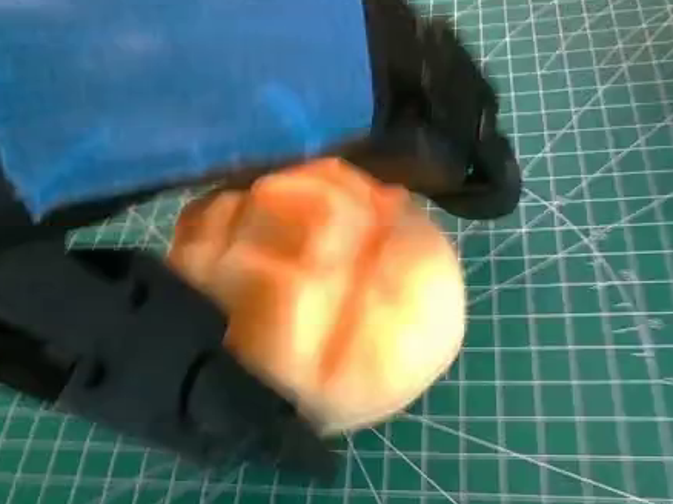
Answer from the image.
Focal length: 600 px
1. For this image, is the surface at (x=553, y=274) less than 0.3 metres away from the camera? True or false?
true
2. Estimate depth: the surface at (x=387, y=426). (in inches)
about 6.1 inches
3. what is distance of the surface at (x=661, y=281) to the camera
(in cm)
about 16.1 centimetres
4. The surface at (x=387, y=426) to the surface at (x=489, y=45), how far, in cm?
about 14.7 centimetres
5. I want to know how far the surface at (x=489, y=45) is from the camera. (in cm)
about 22.5 centimetres
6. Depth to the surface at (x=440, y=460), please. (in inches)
about 5.8 inches
